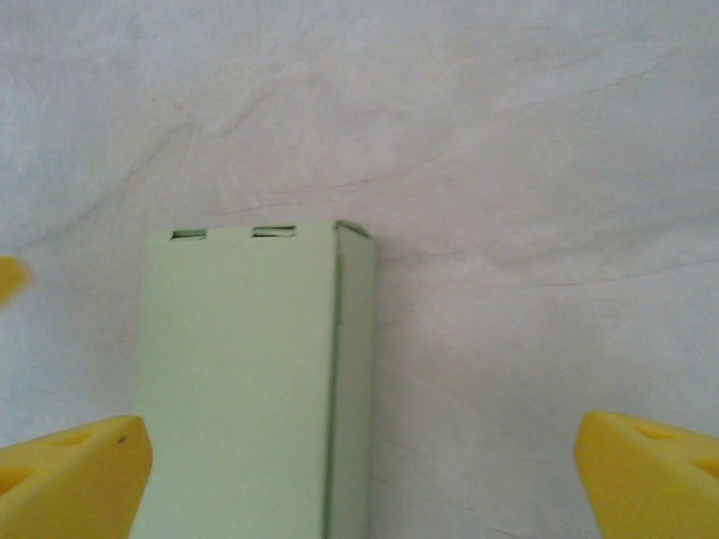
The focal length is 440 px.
> Is the spot at pixel x=660, y=436 nearer to the camera than the spot at pixel x=63, y=256, or the other way round?
(a) the spot at pixel x=660, y=436
(b) the spot at pixel x=63, y=256
(a)
> Which is further into the scene, the spot at pixel x=381, y=285 or the spot at pixel x=60, y=94?
(a) the spot at pixel x=381, y=285
(b) the spot at pixel x=60, y=94
(b)
> What distance separates the spot at pixel x=103, y=43 from the camera?
(a) 62 centimeters
(b) 30 centimeters
(b)
> Order the spot at pixel x=403, y=336 and the spot at pixel x=175, y=185 by distance to the camera: which is closest?
(a) the spot at pixel x=175, y=185
(b) the spot at pixel x=403, y=336
(b)
> The spot at pixel x=60, y=94 from the spot at pixel x=381, y=285, distance?
(a) 29 centimeters
(b) 17 centimeters
(a)
> Could you tell me how far apart the spot at pixel x=175, y=185 and the spot at pixel x=403, y=336 really are?
(a) 29 centimeters
(b) 16 centimeters
(b)
